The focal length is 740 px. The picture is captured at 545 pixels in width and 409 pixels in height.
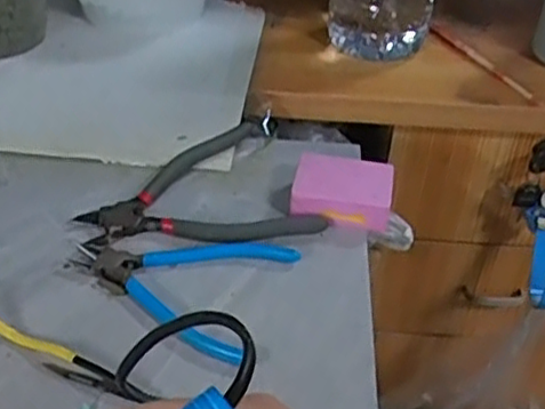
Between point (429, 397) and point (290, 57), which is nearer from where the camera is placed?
point (290, 57)

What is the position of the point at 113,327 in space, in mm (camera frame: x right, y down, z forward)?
(-102, 79, 474)

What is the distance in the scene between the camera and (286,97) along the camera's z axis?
709 millimetres

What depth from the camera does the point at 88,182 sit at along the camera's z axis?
597 millimetres

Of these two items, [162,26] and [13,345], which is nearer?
[13,345]

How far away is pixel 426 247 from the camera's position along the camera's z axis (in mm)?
844

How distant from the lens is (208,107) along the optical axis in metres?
0.676

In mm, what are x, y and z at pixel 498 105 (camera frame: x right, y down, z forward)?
(218, -95, 712)

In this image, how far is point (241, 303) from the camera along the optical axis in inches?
19.37

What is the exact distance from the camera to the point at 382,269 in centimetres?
88.0

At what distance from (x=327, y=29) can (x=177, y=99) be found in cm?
21.4

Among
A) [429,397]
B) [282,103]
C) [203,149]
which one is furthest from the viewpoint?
[429,397]

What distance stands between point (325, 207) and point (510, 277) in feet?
1.288

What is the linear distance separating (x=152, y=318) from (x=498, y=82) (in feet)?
1.513

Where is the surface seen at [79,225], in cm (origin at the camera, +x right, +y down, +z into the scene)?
(-14.2, 1.6, 54.5)

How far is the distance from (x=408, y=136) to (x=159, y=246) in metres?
0.318

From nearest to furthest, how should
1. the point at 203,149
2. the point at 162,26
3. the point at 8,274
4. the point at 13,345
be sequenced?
1. the point at 13,345
2. the point at 8,274
3. the point at 203,149
4. the point at 162,26

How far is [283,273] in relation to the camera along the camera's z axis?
1.704 ft

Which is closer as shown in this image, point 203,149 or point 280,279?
point 280,279

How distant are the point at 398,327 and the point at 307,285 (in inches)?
17.31

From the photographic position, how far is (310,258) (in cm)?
53.1

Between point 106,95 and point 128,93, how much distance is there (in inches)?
0.79

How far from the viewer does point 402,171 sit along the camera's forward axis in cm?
78.0
